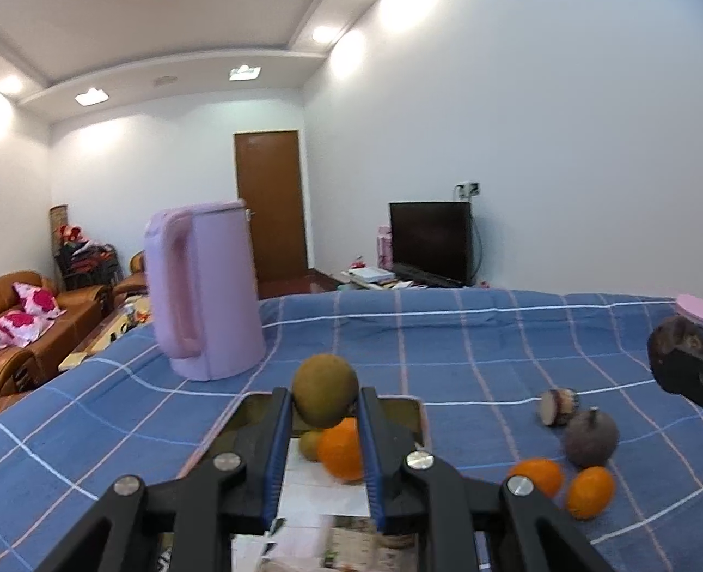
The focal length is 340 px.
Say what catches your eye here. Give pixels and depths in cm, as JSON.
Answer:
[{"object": "tray", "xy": [411, 415], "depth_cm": 24.3}, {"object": "brownish-green round fruit", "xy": [324, 389], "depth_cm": 11.0}]

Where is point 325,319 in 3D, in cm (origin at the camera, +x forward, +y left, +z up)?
(47.7, 3.7, -4.8)

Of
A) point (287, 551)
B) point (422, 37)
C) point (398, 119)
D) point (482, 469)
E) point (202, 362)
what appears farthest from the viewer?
point (398, 119)

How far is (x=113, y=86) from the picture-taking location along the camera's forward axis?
259.2 centimetres

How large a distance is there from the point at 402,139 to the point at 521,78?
1126mm

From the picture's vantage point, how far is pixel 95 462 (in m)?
0.20

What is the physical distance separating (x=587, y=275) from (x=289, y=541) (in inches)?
56.13

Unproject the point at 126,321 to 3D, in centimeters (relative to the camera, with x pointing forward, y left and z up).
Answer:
(156.3, 126.8, -17.9)

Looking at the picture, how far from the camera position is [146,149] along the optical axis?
3371mm

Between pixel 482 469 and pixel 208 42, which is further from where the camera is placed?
pixel 208 42

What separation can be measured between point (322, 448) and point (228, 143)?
4393 mm

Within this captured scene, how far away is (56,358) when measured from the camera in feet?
4.82

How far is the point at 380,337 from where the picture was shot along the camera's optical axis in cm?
44.5

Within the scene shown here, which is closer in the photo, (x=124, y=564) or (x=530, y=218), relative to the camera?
(x=124, y=564)

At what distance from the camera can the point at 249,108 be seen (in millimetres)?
3853

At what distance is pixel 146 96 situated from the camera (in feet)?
10.41

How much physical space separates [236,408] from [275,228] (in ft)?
13.89

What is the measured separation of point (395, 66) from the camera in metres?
2.10
